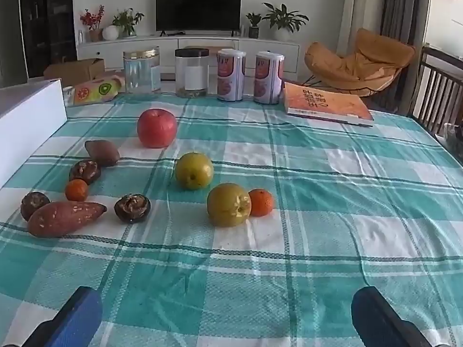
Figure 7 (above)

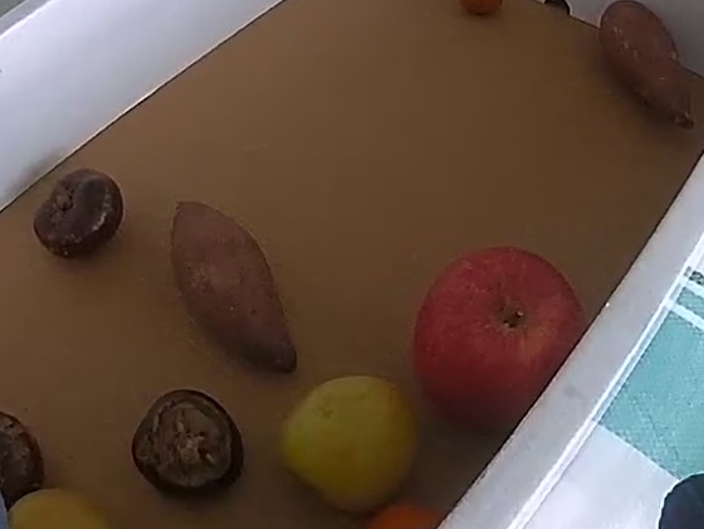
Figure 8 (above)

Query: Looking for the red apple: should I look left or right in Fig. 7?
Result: left
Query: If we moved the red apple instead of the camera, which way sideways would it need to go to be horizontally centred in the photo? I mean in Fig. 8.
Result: left
